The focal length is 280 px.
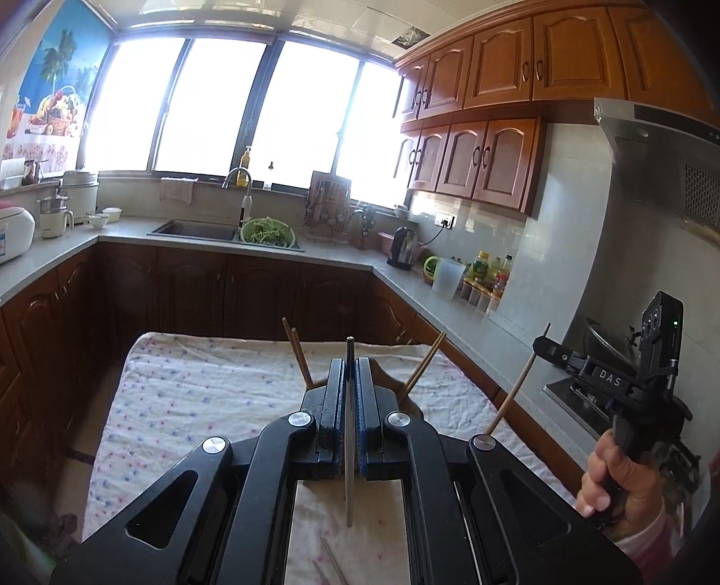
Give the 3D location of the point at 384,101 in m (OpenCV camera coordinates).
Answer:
(0.290, -1.487, 1.739)

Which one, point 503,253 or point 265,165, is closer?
point 503,253

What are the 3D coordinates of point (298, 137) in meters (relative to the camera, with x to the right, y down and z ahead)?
(-0.330, -1.093, 1.688)

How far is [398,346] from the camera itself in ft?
2.366

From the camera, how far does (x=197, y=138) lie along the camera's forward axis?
4.845 feet

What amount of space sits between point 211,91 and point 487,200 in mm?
1859

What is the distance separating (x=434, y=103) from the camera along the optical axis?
120.7 centimetres

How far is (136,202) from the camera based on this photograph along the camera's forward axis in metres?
1.322

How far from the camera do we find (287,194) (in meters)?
1.646

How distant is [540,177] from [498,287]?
0.538 metres

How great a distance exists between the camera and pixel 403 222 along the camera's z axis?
202.1cm

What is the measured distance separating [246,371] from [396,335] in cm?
75.1

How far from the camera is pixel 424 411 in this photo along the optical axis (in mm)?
526

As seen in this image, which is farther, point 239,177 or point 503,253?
point 239,177

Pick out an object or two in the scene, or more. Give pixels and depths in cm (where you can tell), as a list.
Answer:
- green colander (268, 234): 143.0 cm
- stove (564, 391): 56.1 cm
- kettle (401, 248): 148.1 cm
- white dotted cloth (203, 387): 43.9 cm
- grey counter (315, 252): 138.8 cm
- grey metal chopstick (349, 450)

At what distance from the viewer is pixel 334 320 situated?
1.465m

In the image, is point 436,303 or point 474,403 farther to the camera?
point 436,303

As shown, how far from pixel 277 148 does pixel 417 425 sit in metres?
1.966
